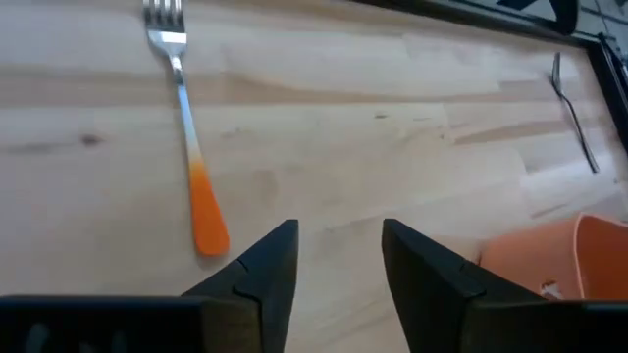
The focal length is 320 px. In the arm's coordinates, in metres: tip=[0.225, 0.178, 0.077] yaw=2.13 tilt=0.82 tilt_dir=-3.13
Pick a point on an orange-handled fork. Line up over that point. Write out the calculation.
Orange-handled fork: at (188, 147)
Going straight down, the gripper lands at: (260, 255)
Offset right in the image ≈ -0.045 m
Offset up in the image ≈ 0.056 m
Image right, in the arm's axes = (cos(yaw), sin(yaw)) = (cos(2.13), sin(2.13)) = (-0.531, 0.848)
Image up, in the arm's axes = (-sin(yaw), cos(yaw)) = (-0.848, -0.531)
Move = offset right × image right + offset up × image up = -0.045 × (-0.531, 0.848) + 0.056 × (-0.848, -0.531) = (-0.024, -0.068) m
Target = tip + move = (0.225, 0.178) + (-0.024, -0.068) = (0.201, 0.110) m
Length of the move = √((-0.024)² + (-0.068)²) = 0.072 m
Already lined up (within 0.02 m)? 0.072 ≥ 0.02, so no
